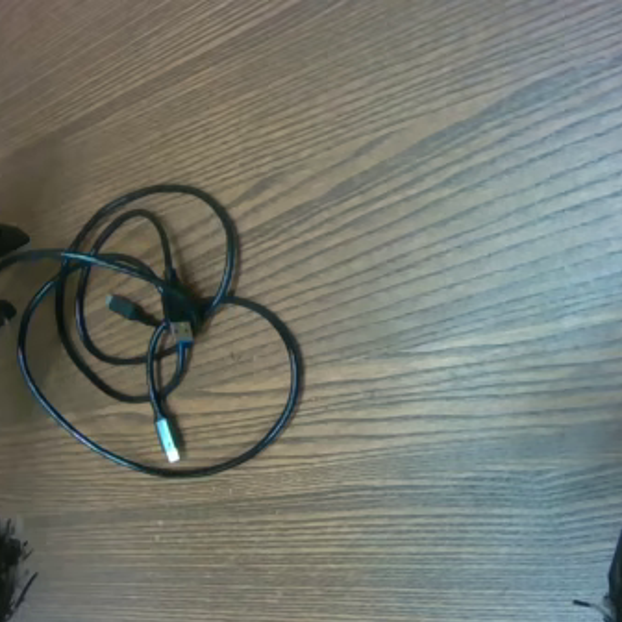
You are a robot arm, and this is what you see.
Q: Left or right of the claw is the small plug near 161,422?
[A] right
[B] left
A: [B] left
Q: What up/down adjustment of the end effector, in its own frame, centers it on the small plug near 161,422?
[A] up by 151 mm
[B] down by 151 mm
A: [B] down by 151 mm
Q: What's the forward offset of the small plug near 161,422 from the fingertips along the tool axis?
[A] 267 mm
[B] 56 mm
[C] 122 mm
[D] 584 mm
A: [A] 267 mm
